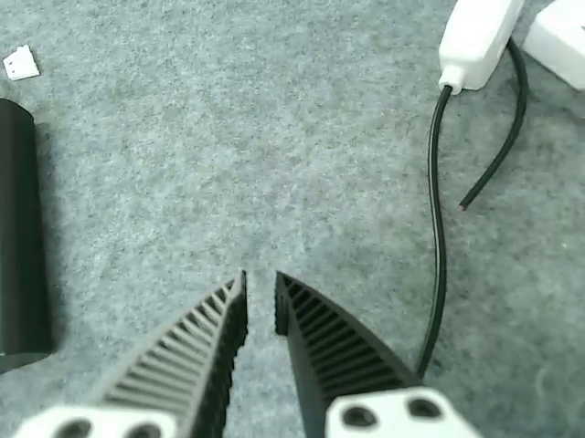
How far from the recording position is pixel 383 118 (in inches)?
7.25

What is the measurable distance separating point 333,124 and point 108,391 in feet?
0.470

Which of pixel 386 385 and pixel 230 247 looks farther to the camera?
pixel 230 247

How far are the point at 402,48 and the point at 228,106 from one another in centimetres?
8.6

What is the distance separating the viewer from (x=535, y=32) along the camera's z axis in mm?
163

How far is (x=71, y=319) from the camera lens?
0.613 ft

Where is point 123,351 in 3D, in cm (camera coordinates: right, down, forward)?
(-6.8, 5.9, 17.7)

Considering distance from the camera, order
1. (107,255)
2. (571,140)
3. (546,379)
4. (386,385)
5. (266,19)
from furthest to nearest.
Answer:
1. (266,19)
2. (107,255)
3. (571,140)
4. (546,379)
5. (386,385)

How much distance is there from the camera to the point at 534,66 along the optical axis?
0.175 m

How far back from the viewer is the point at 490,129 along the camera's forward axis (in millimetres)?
171

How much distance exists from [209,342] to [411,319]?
0.090 m

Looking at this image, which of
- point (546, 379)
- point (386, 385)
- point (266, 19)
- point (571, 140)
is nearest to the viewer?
point (386, 385)

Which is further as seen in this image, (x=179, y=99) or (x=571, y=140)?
(x=179, y=99)

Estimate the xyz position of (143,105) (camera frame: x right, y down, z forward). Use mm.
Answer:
(-73, -56, 216)

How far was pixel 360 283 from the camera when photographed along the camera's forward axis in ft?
0.536

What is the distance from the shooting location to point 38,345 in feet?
0.585

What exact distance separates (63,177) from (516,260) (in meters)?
0.210

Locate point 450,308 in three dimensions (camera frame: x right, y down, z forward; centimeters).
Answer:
(6.1, 3.5, 15.4)

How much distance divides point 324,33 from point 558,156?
117 mm

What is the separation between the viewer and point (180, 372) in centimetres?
8.4

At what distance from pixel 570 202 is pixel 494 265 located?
0.037m

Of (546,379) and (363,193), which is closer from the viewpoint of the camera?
(546,379)

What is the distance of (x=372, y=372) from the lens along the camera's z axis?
0.289 ft
